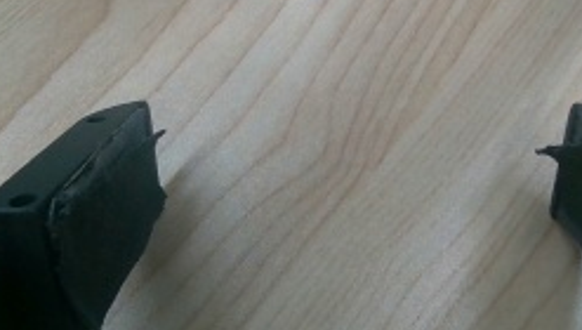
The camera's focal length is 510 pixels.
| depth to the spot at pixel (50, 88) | 5 in |
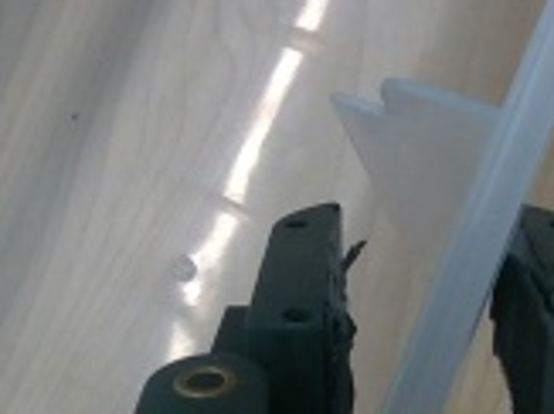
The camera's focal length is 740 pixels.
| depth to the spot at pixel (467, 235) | 3 in |
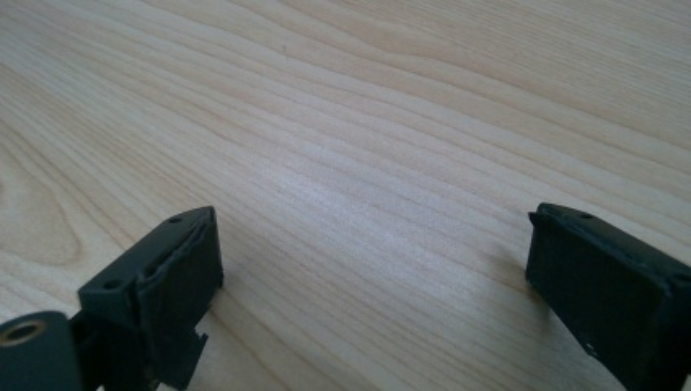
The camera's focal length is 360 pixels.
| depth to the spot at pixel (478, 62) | 5 in |
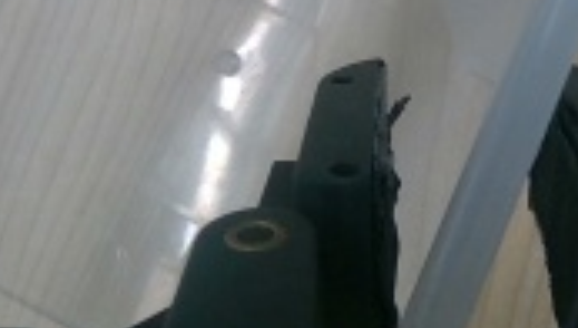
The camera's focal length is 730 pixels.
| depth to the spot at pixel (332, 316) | 3 in |
